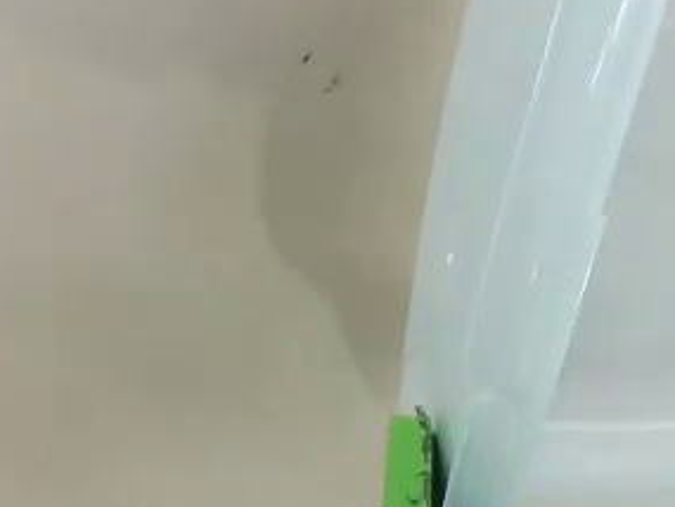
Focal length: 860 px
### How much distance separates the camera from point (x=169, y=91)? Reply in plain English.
From the look of it, point (x=169, y=91) is 7.4 inches from the camera.

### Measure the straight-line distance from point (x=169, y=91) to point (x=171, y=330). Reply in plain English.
Point (x=169, y=91) and point (x=171, y=330) sit about 2.4 inches from each other.

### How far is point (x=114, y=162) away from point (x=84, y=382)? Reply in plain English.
Point (x=84, y=382) lies at a distance from point (x=114, y=162) of about 2.4 inches.

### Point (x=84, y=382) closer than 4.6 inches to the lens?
no

